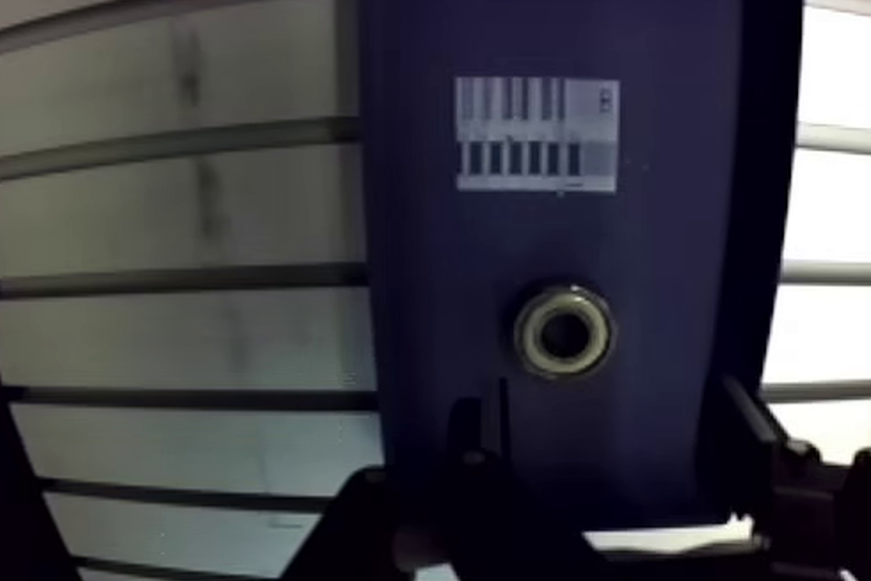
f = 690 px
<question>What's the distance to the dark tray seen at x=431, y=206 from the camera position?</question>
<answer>That's 21.3 centimeters.</answer>
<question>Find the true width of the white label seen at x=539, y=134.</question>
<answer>5.0 centimeters or so.</answer>
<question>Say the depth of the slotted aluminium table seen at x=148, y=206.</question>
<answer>I'd say 21.9 centimeters.</answer>
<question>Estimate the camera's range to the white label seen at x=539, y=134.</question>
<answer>Around 20.4 centimeters.</answer>
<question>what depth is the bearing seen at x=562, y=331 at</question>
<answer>I'd estimate 22.6 centimeters.</answer>
